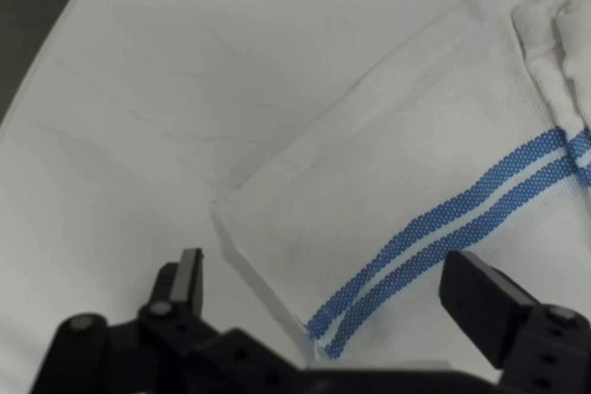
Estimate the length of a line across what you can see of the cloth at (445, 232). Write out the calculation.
Actual size ≈ 13.6 cm
Edges: (308, 334), (579, 134)
Apparent size = √((579 - 308)² + (334 - 134)²) = 337 px
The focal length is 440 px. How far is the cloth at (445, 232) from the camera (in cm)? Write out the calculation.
Distance = focal length × actual size / apparent size = 440 × 13.6 / 337 = 17.8 cm
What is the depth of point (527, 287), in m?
0.20
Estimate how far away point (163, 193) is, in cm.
17.7
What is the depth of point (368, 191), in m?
0.19
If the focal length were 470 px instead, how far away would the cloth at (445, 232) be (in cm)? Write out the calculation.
Distance = focal length × actual size / apparent size = 470 × 13.6 / 337 = 19.0 cm
